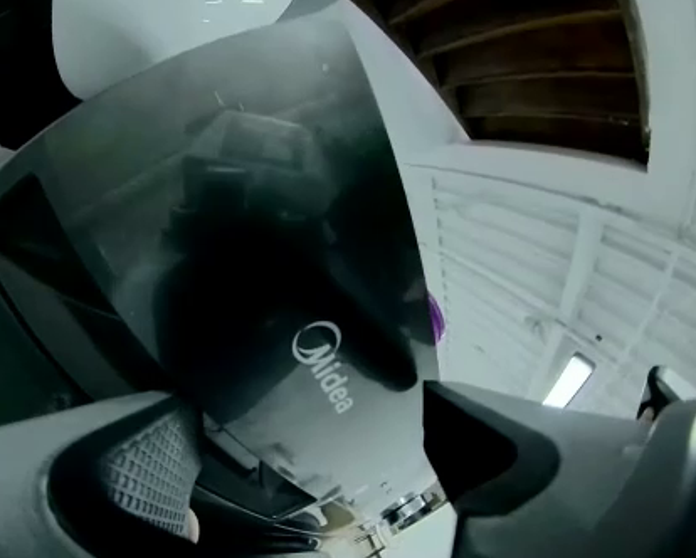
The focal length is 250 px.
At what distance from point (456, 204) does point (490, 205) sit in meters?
0.443

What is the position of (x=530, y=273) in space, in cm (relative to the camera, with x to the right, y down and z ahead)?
(168.2, -3.5, 211.0)

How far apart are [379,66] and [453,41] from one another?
1.548 ft

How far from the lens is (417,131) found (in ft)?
5.432

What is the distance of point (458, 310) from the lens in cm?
354.6

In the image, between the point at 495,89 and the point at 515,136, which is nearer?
the point at 495,89

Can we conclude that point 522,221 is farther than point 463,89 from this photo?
Yes

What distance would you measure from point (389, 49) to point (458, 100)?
0.644 meters

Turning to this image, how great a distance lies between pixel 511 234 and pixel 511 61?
1492 mm

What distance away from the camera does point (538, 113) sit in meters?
1.130

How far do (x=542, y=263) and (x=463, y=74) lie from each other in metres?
1.626

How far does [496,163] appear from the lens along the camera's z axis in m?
1.598

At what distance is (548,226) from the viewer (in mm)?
1720

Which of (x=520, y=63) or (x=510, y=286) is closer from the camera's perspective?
(x=520, y=63)

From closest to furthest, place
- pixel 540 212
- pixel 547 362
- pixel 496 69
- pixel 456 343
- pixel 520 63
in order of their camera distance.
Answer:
pixel 520 63 < pixel 496 69 < pixel 540 212 < pixel 547 362 < pixel 456 343

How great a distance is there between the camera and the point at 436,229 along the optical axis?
303.0 cm

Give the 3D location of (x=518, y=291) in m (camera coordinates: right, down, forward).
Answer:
(1.722, 0.143, 2.350)

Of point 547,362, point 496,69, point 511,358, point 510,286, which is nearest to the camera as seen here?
point 496,69

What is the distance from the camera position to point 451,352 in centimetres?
433.3

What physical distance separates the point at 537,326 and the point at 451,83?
6.247ft

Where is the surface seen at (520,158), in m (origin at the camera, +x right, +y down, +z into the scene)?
(1.137, -0.760, 1.404)

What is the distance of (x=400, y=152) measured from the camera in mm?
1691

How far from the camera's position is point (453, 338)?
4.060m
